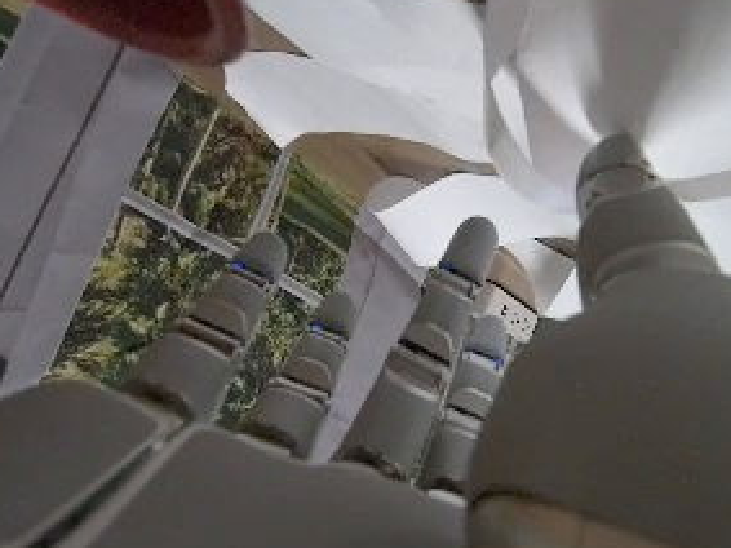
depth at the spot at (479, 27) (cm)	20.6
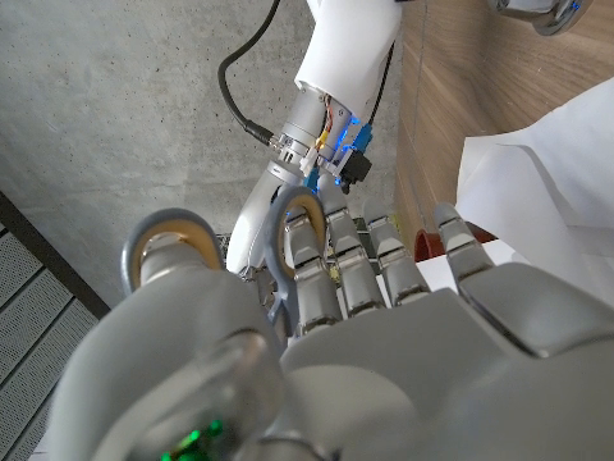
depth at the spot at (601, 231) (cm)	17.1
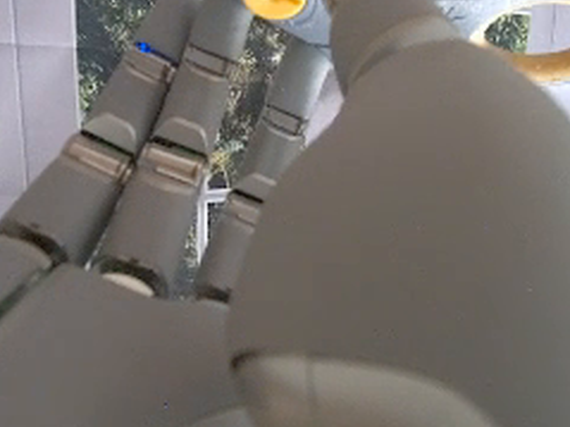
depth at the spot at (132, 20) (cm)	49.9
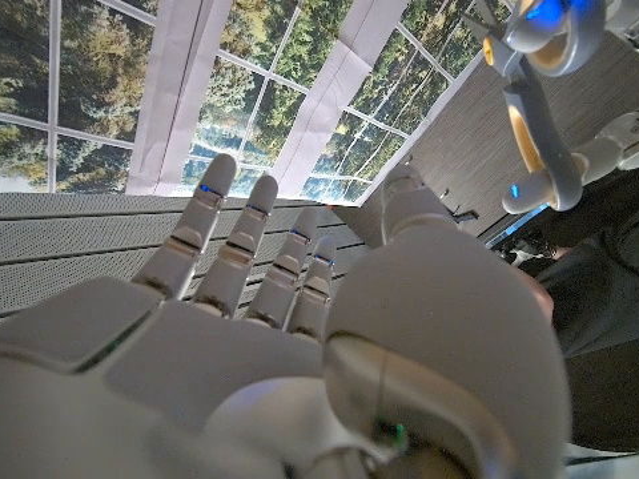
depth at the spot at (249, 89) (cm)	59.5
